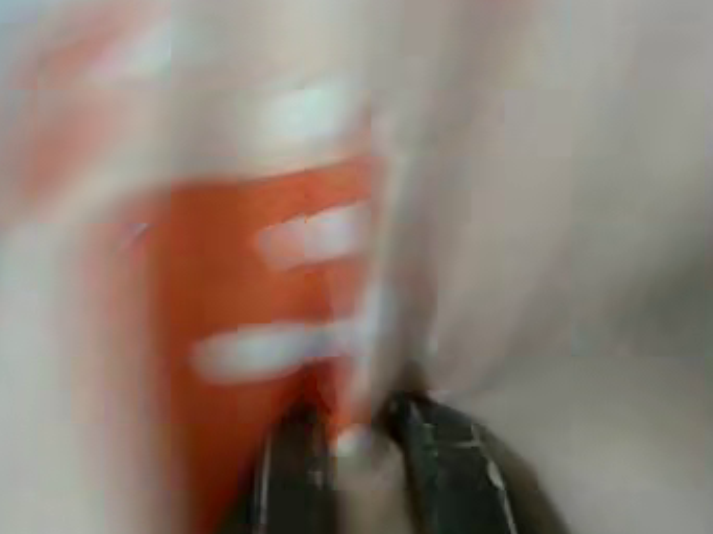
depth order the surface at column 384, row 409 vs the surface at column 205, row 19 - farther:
The surface at column 205, row 19.
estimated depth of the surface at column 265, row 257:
0.098 meters.
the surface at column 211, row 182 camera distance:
0.103 meters.
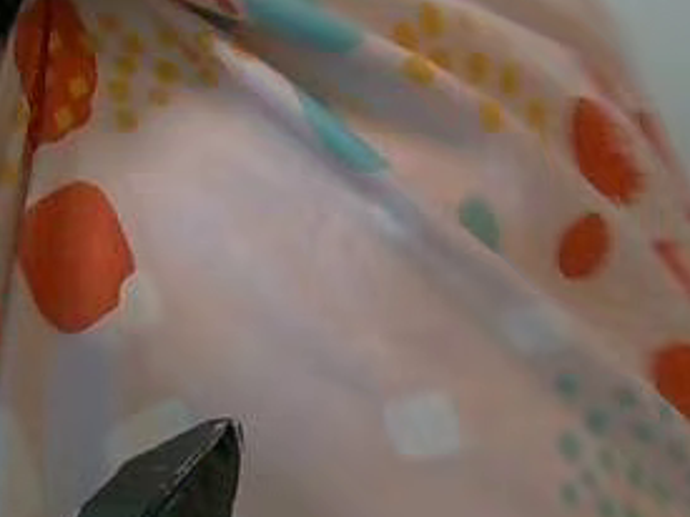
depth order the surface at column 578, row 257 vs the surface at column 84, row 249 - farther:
The surface at column 578, row 257.
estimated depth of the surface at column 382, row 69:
0.285 meters.
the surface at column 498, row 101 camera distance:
0.307 meters.
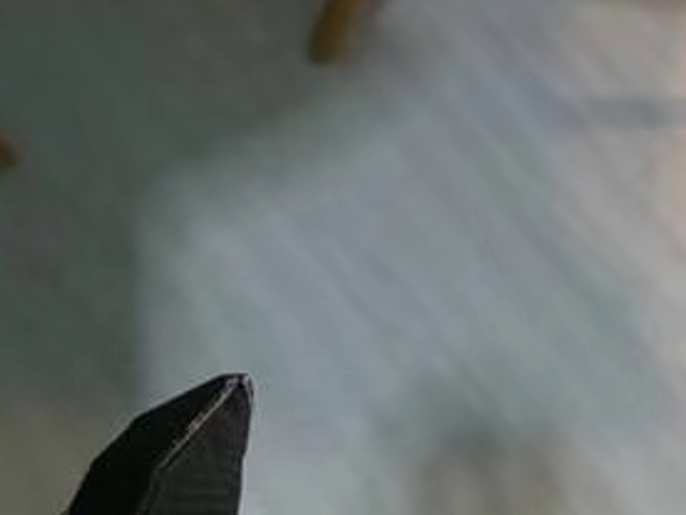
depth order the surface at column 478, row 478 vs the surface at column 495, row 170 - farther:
The surface at column 495, row 170.
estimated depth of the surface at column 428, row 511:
0.600 meters.
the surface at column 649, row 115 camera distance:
0.743 meters.
